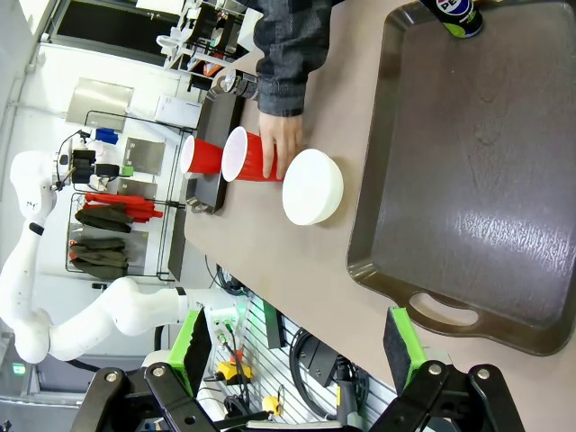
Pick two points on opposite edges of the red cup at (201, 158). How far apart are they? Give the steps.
Actual size ≈ 8.1 cm
Opposite edges: (201, 140), (201, 173)
Size in the image = 173 − 140 = 33 px
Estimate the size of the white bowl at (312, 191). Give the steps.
Actual size ≈ 10.7 cm
Opposite edges: (313, 149), (313, 223)
Size in the image = 223 − 149 = 74 px
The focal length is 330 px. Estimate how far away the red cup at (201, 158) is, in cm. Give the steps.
Distance from the camera = focal length × actual size / size in the image = 330 × 8.1 / 33 = 81.0 cm
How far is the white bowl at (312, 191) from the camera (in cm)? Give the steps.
Distance from the camera = focal length × actual size / size in the image = 330 × 10.7 / 74 = 47.7 cm
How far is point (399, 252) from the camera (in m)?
0.38
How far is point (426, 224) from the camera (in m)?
0.35
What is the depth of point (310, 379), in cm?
69.0
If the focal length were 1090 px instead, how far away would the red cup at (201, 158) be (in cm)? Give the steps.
Distance from the camera = focal length × actual size / size in the image = 1090 × 8.1 / 33 = 267.5 cm
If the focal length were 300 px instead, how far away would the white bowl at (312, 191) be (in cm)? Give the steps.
Distance from the camera = focal length × actual size / size in the image = 300 × 10.7 / 74 = 43.4 cm
